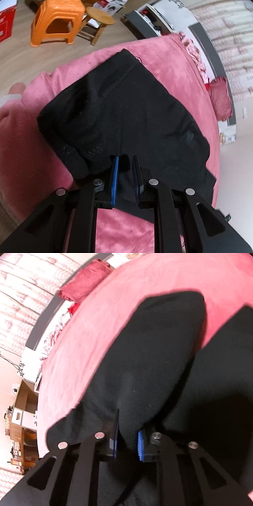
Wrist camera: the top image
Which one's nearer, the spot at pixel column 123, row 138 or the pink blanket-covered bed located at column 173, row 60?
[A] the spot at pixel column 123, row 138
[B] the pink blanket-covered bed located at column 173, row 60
A
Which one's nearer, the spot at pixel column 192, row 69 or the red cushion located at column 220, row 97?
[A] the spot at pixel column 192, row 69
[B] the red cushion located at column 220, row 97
A
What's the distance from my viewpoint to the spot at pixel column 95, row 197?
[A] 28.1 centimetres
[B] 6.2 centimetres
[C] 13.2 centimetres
B
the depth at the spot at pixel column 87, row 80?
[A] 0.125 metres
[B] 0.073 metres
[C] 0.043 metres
A
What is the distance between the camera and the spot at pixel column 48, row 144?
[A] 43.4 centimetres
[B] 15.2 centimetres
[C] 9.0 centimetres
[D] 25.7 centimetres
C
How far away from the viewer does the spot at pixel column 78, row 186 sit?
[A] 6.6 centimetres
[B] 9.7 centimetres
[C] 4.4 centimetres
B
